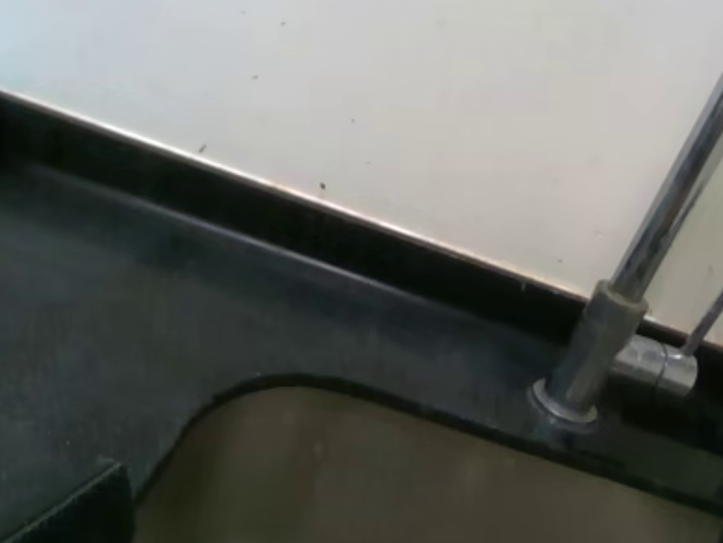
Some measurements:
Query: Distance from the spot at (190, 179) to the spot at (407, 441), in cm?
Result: 28.3 cm.
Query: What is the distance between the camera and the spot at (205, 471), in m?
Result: 0.328 m.
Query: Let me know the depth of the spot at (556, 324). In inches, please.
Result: 19.8 in.
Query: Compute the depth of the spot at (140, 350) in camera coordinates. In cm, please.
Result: 36.9 cm.
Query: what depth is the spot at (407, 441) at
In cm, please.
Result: 38.2 cm.
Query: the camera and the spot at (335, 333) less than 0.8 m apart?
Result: Yes.
